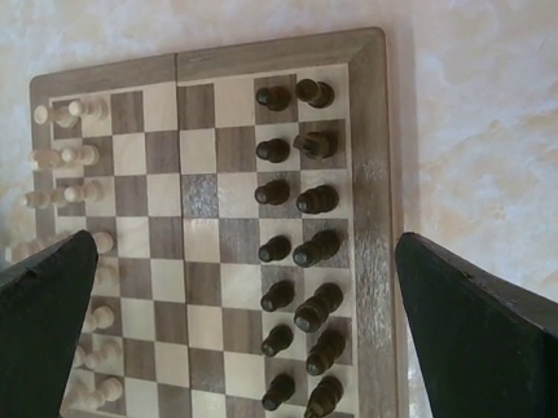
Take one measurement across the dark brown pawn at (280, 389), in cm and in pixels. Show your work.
Real size: about 2.5 cm
Edges: (263, 407), (292, 378)
Size in the image = sqrt((292 - 263)^2 + (407 - 378)^2) = 41 px
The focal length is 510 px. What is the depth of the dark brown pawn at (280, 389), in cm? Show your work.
Depth = focal length * real size / size in the image = 510 * 2.5 / 41 = 31.1 cm
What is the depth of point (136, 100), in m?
0.370
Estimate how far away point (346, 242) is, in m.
0.313
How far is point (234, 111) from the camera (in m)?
0.339
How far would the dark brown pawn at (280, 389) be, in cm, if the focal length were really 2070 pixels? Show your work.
Depth = focal length * real size / size in the image = 2070 * 2.5 / 41 = 126.2 cm
